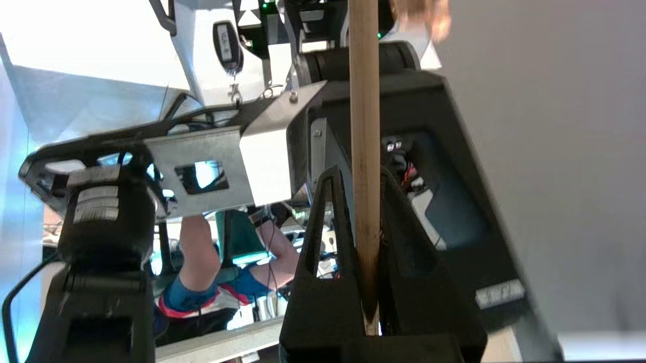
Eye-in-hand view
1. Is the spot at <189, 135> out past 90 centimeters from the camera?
no
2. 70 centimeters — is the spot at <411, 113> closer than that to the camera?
yes
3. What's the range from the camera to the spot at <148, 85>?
about 107.0 centimeters
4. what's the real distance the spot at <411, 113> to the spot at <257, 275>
about 149.5 centimeters
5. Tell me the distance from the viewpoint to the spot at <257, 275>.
about 169.4 centimeters
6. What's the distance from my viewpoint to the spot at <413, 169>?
about 49.0 centimeters
